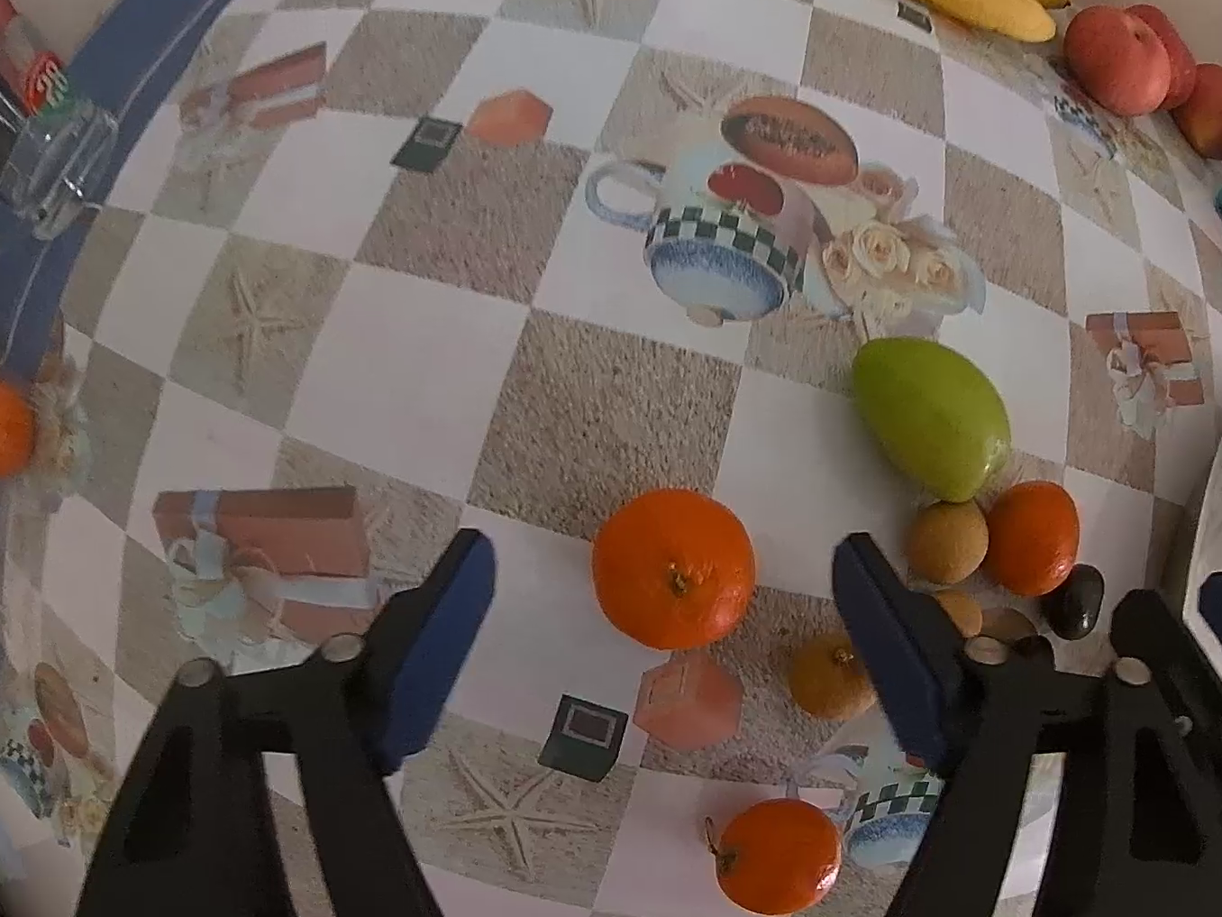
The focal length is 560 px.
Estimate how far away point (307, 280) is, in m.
0.159
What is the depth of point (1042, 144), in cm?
20.3
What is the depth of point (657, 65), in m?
0.190
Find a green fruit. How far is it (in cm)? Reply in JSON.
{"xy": [936, 417], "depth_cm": 13.2}
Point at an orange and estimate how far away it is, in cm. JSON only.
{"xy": [671, 560], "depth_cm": 11.7}
